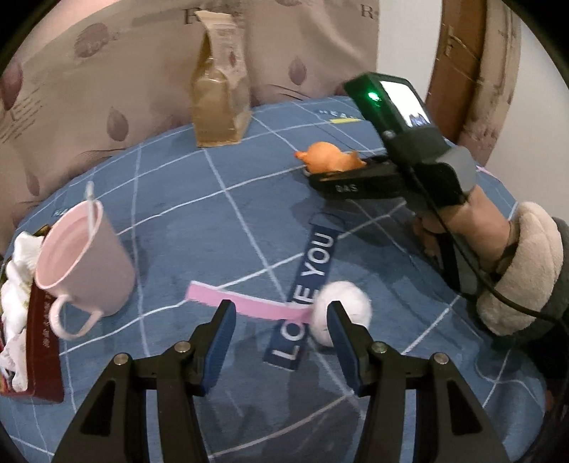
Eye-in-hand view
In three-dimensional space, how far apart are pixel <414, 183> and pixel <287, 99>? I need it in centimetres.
approx 48.7 centimetres
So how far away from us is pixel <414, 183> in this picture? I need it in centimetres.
I'd estimate 13.1 centimetres.
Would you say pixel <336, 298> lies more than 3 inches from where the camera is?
Yes
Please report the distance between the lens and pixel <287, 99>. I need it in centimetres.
Its depth is about 47.7 centimetres.
